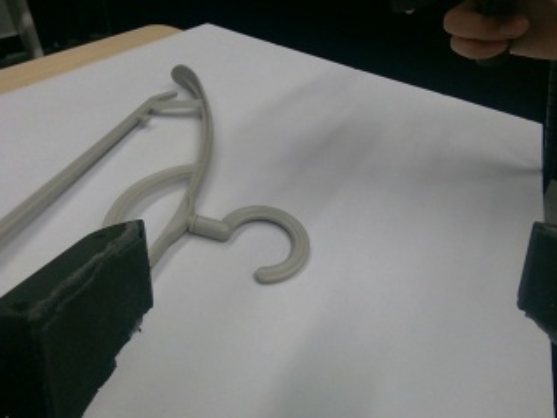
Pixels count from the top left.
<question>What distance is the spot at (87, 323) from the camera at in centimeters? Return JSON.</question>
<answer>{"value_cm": 6.5}</answer>
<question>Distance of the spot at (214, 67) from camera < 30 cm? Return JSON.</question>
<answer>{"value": false}</answer>
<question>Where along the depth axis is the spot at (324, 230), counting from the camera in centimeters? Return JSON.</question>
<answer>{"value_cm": 28.5}</answer>
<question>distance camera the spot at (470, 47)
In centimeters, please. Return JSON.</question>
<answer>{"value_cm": 29.7}</answer>
